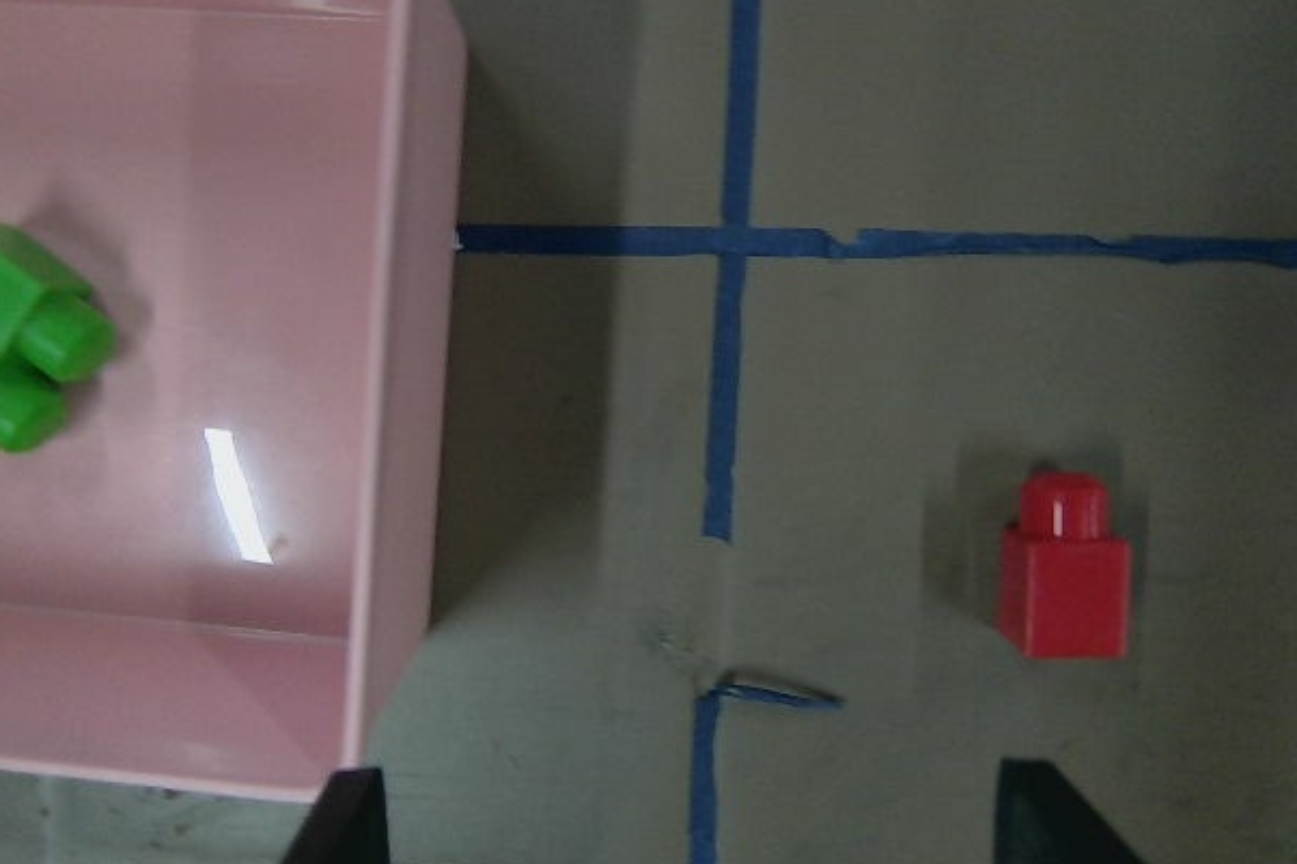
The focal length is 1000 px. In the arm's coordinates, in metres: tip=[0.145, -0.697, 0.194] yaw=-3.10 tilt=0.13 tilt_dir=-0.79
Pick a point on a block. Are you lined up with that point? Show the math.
Block: pixel (11, 328)
Spot straight below the gripper: (696, 579)
Gap right in the image ≈ -0.221 m
Gap up in the image ≈ 0.092 m
Image right, in the arm's axes = (cos(yaw), sin(yaw)) = (cos(-3.10), sin(-3.10)) = (-0.999, -0.042)
Image up, in the arm's axes = (-sin(yaw), cos(yaw)) = (0.042, -0.999)
Move = gap right × image right + gap up × image up = -0.221 × (-0.999, -0.042) + 0.092 × (0.042, -0.999) = (0.225, -0.083) m
Target = tip + move = (0.145, -0.697) + (0.225, -0.083) = (0.370, -0.780) m
Length of the move = √(0.225² + (-0.083)²) = 0.240 m
Lined up (within 0.02 m)? 0.240 ≥ 0.02, so no
